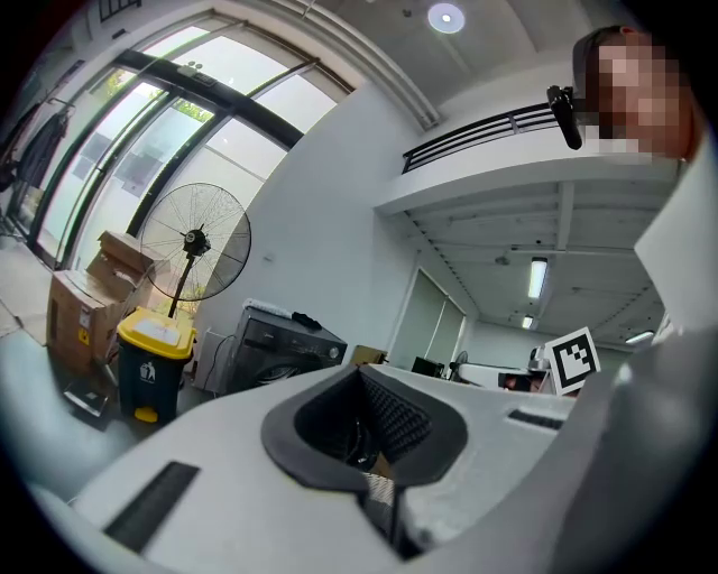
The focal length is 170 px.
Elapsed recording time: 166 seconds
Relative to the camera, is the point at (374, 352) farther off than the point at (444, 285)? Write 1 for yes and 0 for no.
0
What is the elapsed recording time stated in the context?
166 seconds
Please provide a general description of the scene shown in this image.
The image is a wide-angle view of an indoor space with white walls, large glass doors and an upper level with a black railing. Cardboard boxes, a large standing fan, a bin with a yellow lid and a front-loading washing machine stand along the left side. A pale surface with a black-rimmed opening fills the foreground, and a person with a blurred face is partly visible at the upper right.
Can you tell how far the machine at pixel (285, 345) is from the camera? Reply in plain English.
The estimated depth of the machine at pixel (285, 345) from the camera is 2.4 feet.
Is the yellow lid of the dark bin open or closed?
It is closed.
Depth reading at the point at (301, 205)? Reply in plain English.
Relative to the camera, the point at (301, 205) sits at a depth of 4.8 feet.
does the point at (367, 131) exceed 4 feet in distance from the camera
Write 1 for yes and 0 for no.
1
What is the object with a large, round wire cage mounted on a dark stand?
It is a standing fan.
